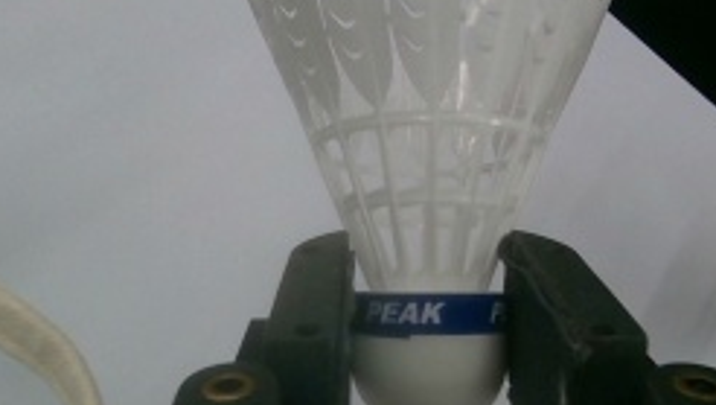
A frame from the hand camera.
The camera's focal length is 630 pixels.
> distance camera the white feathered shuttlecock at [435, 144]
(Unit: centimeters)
Roughly 9.2 cm.
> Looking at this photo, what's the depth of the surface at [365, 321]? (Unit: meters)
That's 0.093 m.
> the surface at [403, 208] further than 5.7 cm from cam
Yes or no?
Yes.
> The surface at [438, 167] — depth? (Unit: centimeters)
It's roughly 9.2 cm from the lens.
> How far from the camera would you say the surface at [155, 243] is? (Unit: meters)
It's about 0.303 m away.
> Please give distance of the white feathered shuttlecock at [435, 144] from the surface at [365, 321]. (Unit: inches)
1.1 in or so.
